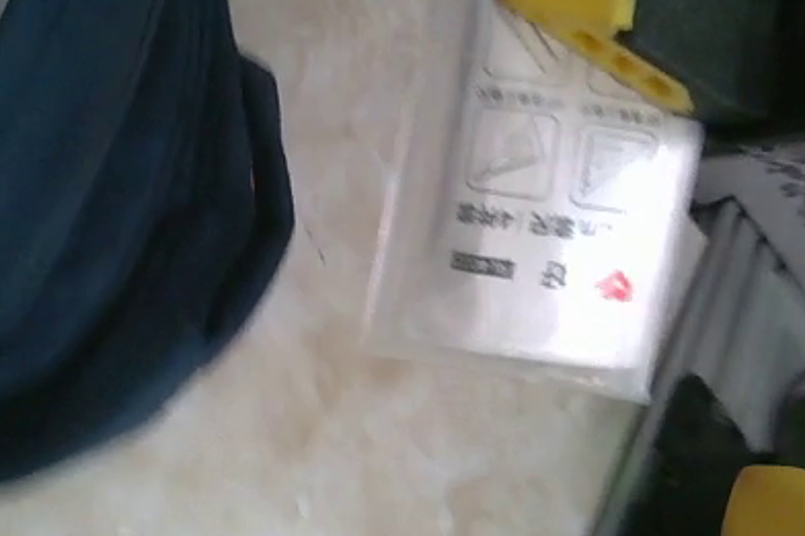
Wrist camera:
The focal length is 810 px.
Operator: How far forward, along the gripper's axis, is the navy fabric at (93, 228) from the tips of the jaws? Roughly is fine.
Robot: 17 centimeters
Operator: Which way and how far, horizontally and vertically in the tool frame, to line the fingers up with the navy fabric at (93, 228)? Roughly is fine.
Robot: 8 centimeters left / 5 centimeters down
